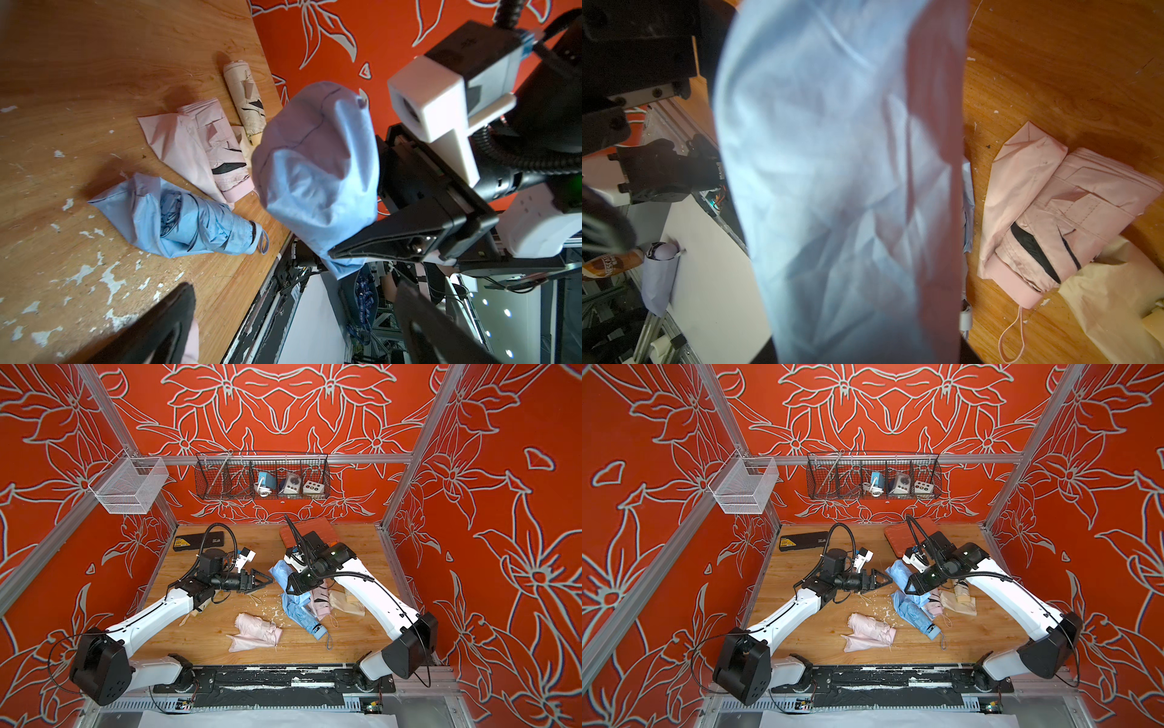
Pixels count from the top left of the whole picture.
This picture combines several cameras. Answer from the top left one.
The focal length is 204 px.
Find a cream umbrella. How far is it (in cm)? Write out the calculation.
Location: (245, 94)
Edge pixels: (235, 107), (260, 97)
Apparent size = √((260 - 235)² + (107 - 97)²) = 27 px
Physical size ≈ 5.5 cm
Depth = focal length · physical size / apparent size = 204 · 5.5 / 27 = 41.6 cm
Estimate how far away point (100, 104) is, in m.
0.226
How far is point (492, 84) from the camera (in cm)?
9.8
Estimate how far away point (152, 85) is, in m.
0.282
